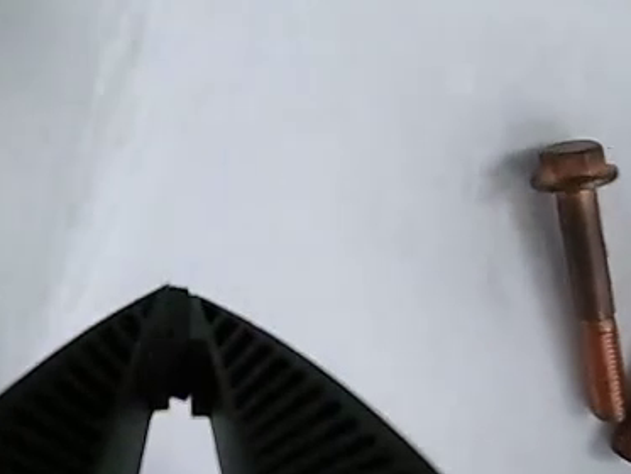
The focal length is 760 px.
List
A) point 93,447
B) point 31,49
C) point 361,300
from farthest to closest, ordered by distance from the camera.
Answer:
point 361,300 → point 31,49 → point 93,447

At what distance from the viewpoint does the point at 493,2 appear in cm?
20.0

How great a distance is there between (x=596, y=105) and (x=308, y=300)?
0.295 feet

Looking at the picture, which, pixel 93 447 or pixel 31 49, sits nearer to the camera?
pixel 93 447

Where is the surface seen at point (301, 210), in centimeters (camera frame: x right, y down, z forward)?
(-0.4, -0.7, 20.2)

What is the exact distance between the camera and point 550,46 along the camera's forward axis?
203 millimetres

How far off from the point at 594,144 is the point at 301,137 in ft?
0.23

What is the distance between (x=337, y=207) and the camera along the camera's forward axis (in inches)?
7.99

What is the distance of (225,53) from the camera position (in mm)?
193

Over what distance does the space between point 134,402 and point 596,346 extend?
0.14 metres

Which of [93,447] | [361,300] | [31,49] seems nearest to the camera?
[93,447]

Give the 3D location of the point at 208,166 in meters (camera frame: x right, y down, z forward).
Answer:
(-0.028, -0.018, 0.197)

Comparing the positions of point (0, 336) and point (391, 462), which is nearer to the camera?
point (391, 462)

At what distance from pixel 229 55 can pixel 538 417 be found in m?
0.13

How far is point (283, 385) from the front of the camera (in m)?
0.11

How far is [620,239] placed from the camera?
0.700 ft

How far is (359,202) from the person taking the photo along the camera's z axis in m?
0.20

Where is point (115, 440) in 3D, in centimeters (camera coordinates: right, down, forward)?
(-2.5, 2.6, 9.7)

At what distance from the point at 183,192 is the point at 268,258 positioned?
0.093ft

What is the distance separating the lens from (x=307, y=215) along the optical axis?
20.2 centimetres

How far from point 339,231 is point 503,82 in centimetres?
5.7

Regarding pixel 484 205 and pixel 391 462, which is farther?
pixel 484 205

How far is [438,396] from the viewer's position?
0.21 m
